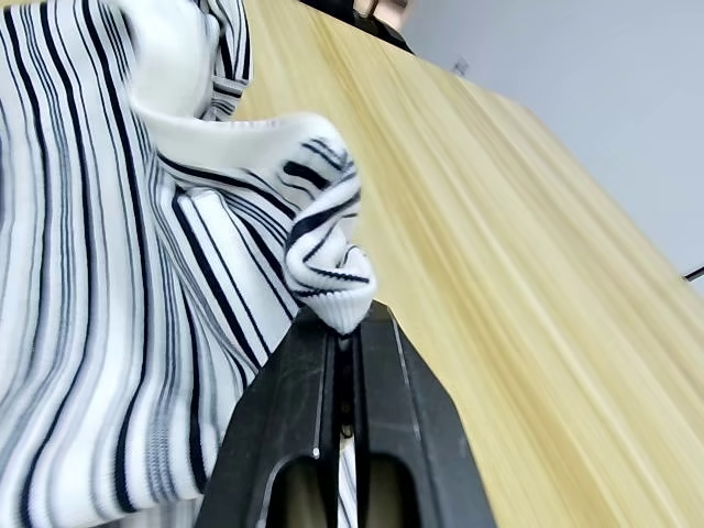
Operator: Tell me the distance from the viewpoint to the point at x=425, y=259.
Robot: It's roughly 0.30 m from the lens.
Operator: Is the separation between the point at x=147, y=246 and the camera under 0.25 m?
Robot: yes
